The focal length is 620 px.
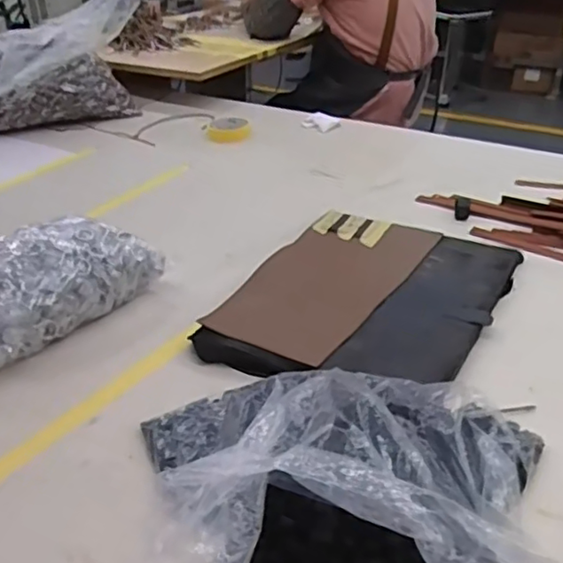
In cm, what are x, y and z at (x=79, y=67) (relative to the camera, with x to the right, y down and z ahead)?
(-43.0, -45.3, 130.7)

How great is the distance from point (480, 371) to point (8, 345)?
1.584 feet

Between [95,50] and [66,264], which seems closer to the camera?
[66,264]

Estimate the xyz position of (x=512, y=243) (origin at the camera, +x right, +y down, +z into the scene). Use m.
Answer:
(0.318, -0.052, 0.876)

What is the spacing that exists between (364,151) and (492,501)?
2.765ft

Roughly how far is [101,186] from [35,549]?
722 millimetres

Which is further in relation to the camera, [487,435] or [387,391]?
[387,391]

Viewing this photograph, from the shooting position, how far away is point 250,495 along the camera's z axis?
44.6 centimetres

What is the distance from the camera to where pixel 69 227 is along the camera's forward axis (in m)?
0.708

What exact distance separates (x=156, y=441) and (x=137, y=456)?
0.029 meters

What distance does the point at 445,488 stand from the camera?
45.1cm

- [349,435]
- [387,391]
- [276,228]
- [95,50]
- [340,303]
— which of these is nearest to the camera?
[349,435]

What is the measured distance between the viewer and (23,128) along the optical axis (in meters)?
1.272

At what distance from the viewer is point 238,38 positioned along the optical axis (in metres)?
1.727

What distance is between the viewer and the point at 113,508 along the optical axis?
482 mm

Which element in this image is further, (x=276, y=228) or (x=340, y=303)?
(x=276, y=228)

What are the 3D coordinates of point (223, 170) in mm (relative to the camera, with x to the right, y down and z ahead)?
(-105, -200, 1124)

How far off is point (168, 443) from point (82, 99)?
1.002 metres

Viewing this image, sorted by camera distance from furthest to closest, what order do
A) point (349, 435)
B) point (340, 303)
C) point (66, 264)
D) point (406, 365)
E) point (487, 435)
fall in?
1. point (340, 303)
2. point (66, 264)
3. point (406, 365)
4. point (487, 435)
5. point (349, 435)

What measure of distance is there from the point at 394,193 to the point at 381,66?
30.62 inches

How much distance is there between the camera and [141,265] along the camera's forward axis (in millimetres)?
731

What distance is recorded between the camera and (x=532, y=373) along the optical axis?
0.639m

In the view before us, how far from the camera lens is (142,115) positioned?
4.409 ft
